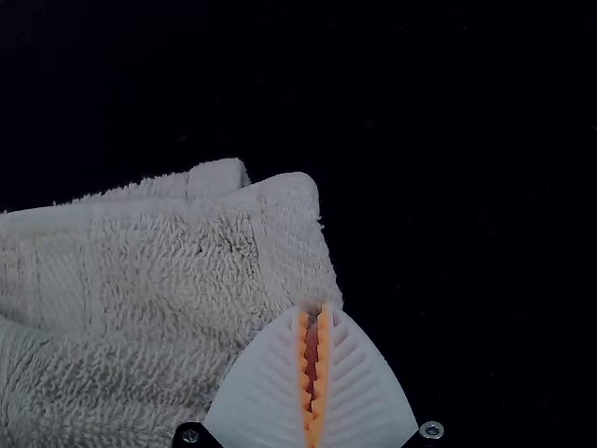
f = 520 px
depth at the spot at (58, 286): 140 mm.
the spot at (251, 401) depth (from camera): 103 mm.
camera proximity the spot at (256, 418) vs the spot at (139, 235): The spot at (256, 418).
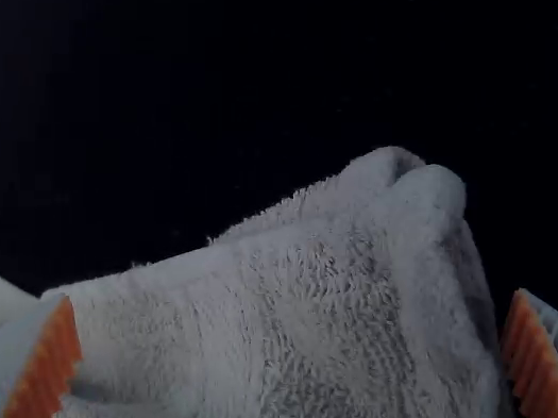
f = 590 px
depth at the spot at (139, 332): 149 mm.
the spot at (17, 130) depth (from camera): 308 mm.
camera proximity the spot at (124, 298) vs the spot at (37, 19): The spot at (124, 298).
